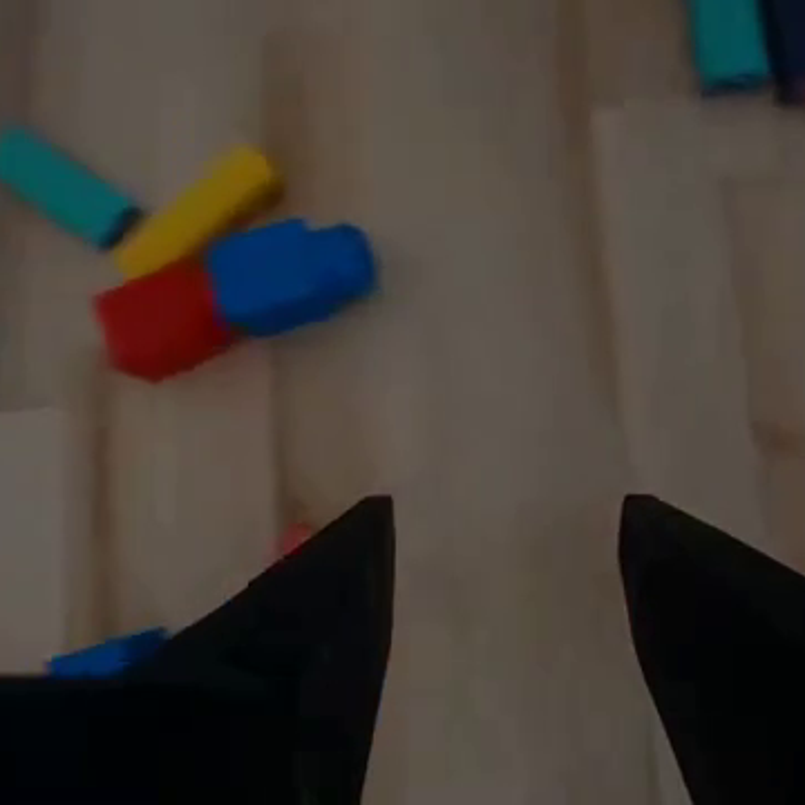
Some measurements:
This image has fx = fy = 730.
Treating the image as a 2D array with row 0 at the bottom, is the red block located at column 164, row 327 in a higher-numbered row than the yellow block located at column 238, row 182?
No.
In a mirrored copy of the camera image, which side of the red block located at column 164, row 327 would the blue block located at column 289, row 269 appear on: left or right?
Left.
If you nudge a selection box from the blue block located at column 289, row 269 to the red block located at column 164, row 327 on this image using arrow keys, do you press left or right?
Left.
